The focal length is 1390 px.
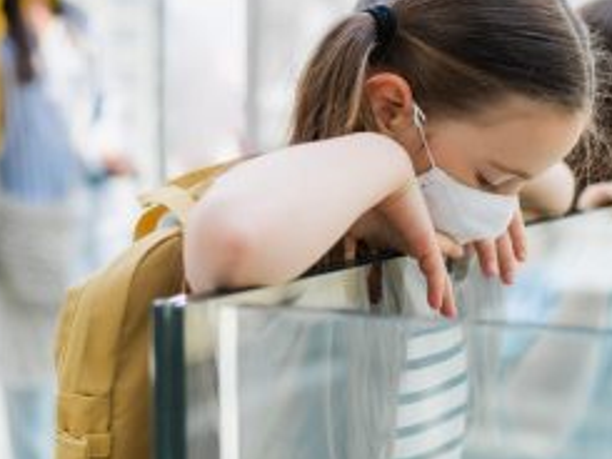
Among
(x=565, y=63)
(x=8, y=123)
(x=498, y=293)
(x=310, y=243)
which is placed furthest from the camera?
(x=8, y=123)

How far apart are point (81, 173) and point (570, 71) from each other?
240cm

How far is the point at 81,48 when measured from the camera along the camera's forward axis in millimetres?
3555

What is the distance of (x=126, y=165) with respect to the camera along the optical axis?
3.71 m

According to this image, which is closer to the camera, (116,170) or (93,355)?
(93,355)

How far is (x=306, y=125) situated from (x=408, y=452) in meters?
0.33

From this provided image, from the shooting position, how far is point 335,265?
1249 millimetres

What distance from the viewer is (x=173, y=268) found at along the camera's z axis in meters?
1.13

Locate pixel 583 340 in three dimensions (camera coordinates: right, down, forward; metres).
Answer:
(0.28, 0.11, 1.38)

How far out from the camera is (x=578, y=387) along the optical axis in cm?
150

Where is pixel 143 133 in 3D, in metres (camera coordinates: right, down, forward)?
(-1.02, -0.60, 8.76)

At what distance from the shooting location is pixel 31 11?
341cm

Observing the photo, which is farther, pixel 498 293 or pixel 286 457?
pixel 498 293

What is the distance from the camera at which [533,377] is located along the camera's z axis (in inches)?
54.7

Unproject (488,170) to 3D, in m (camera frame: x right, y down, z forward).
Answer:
(0.18, -0.06, 1.37)

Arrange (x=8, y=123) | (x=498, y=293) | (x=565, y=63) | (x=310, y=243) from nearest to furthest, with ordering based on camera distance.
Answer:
(x=310, y=243)
(x=565, y=63)
(x=498, y=293)
(x=8, y=123)

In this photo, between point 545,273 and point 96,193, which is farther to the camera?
point 96,193

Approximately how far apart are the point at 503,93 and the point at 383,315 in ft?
1.02

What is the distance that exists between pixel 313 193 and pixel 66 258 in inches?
95.9

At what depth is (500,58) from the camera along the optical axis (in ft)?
4.24

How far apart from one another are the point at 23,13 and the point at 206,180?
7.47 ft

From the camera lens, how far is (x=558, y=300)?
192 cm

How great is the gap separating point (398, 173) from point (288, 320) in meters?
0.20
